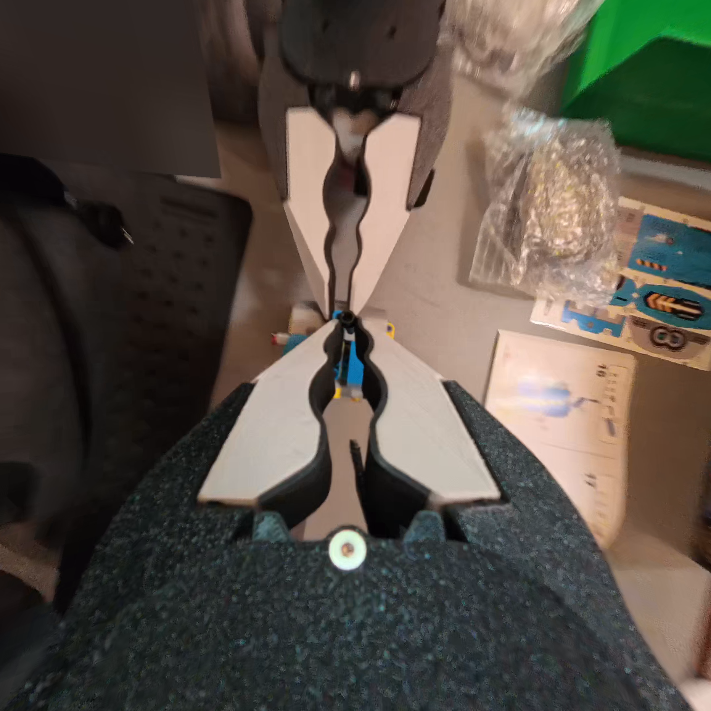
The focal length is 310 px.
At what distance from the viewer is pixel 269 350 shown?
293 mm

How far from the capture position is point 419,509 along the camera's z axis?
6.6 centimetres

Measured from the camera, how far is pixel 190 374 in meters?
0.276

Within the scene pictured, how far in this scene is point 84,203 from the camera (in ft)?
0.749

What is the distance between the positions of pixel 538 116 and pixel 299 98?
20.4 cm

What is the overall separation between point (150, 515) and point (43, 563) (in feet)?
1.385

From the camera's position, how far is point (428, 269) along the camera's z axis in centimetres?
28.9

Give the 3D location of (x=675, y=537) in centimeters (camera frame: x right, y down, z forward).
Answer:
(29.9, 16.9, 29.2)

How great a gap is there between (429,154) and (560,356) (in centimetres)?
23.1

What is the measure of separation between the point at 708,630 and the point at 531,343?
315 mm

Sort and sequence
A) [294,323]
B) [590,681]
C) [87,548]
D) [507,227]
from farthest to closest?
[87,548] → [507,227] → [294,323] → [590,681]

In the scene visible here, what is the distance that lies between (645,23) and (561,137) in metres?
0.165

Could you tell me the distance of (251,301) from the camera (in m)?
0.291

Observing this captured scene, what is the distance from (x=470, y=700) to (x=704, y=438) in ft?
1.314

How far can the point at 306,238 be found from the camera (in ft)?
0.517

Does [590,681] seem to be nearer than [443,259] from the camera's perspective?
Yes

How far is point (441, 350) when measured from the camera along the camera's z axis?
292 millimetres

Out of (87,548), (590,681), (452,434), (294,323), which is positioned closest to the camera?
(590,681)

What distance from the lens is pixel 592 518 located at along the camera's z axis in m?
0.274

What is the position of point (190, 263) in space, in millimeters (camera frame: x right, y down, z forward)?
(-146, -82, 270)

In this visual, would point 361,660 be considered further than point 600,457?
No

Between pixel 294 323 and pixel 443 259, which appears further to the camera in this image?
pixel 443 259

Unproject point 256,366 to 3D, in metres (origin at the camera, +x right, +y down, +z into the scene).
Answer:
(-0.095, 0.010, 0.294)
